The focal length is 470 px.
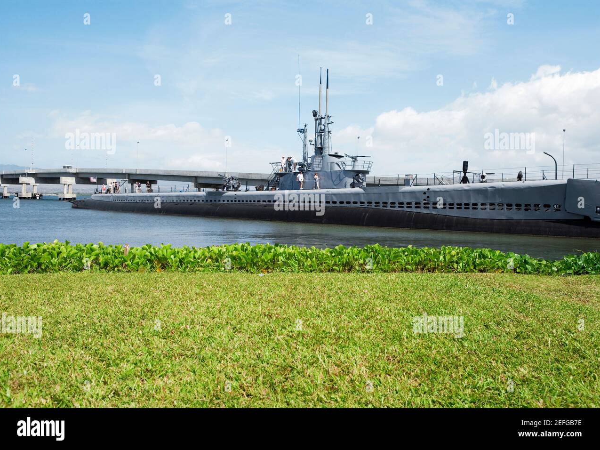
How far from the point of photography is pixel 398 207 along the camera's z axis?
33354 millimetres

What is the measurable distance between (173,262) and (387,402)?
8690 millimetres

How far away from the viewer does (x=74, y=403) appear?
4.29m

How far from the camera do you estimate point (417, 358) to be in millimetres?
5471

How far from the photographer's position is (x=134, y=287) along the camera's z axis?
30.8 ft

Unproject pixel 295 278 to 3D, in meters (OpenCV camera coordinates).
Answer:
(-0.11, 1.21, 10.73)

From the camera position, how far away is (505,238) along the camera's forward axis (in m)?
25.4

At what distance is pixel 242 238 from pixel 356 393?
21.5m

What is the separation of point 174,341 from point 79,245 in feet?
26.4

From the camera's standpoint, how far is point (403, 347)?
19.0 feet

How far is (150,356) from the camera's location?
5435mm

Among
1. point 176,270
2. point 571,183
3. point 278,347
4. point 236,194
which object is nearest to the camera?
point 278,347

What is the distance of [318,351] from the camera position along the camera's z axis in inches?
223

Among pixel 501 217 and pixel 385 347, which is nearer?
pixel 385 347

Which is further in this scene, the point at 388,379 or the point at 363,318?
the point at 363,318

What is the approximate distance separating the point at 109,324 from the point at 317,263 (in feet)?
21.4

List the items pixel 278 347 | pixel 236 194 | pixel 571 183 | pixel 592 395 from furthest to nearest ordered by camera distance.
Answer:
pixel 236 194 → pixel 571 183 → pixel 278 347 → pixel 592 395

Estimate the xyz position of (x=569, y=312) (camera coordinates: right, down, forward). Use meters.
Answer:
(4.37, 1.42, 7.70)

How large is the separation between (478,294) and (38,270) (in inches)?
404

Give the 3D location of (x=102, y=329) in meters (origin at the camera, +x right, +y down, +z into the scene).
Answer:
(-2.69, 1.42, 6.47)

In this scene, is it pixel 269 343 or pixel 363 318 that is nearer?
pixel 269 343

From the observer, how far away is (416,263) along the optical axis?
41.5 feet

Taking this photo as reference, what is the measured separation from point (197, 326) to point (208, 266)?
564cm
